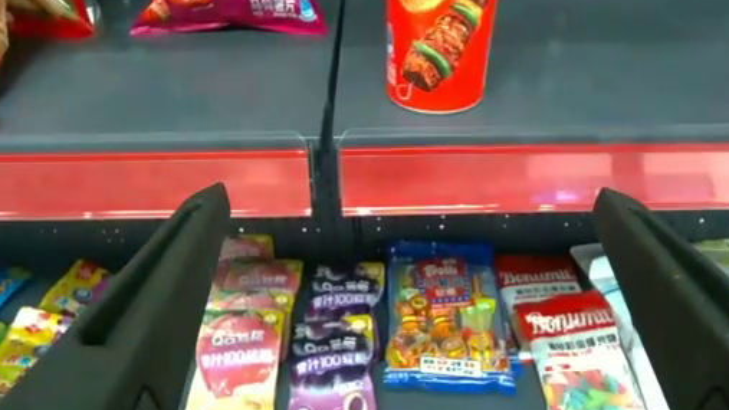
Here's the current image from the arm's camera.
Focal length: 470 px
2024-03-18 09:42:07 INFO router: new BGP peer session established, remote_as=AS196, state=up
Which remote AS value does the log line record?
AS196
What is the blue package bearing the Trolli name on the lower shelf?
It is a bag of gummy candy.
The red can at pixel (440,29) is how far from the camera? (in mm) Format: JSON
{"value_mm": 262}
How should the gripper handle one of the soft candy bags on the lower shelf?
Grip it gently, without crushing it
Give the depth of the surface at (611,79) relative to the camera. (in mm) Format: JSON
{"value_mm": 310}
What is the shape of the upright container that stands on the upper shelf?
Roughly cylindrical
